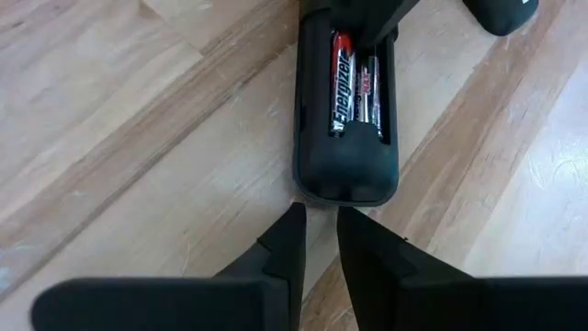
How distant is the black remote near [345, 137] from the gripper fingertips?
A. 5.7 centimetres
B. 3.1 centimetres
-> B
